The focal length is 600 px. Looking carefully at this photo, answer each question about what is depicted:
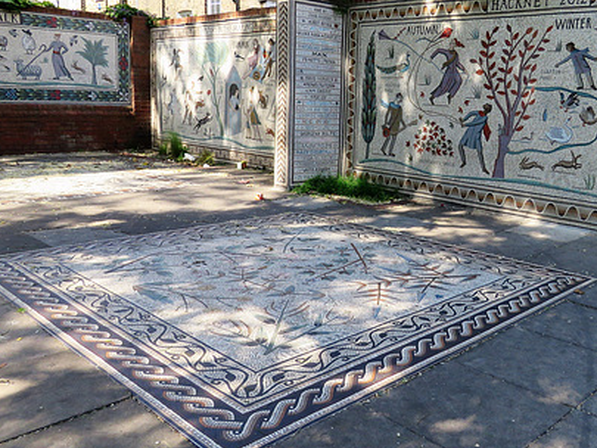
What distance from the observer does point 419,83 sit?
8783 mm

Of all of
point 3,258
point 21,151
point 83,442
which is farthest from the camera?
point 21,151

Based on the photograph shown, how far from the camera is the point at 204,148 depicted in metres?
13.5

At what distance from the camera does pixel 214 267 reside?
553 centimetres

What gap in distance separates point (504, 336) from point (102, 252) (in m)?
3.91

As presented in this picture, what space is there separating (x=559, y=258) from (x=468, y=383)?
311 centimetres

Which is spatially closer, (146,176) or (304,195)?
(304,195)

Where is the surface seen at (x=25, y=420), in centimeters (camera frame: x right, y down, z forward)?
(-127, 92, 305)

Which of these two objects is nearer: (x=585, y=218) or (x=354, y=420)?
(x=354, y=420)

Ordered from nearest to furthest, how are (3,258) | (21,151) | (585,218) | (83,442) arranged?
(83,442), (3,258), (585,218), (21,151)

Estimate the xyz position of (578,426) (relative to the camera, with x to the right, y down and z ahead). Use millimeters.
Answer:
(1377, 999, 2873)

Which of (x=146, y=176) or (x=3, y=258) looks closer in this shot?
(x=3, y=258)

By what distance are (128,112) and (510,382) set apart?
1326 centimetres

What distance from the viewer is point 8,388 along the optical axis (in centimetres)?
338

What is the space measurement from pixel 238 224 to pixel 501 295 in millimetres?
3479

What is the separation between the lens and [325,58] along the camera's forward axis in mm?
9661

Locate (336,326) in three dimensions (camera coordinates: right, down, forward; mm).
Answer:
(269, 701, 4160)

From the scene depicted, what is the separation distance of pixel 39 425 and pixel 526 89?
262 inches

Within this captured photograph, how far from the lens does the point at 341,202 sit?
8801mm

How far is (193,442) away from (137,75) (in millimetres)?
13261

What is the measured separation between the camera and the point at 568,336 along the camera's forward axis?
396cm

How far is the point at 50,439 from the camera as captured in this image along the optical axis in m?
2.89

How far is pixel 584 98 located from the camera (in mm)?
6870
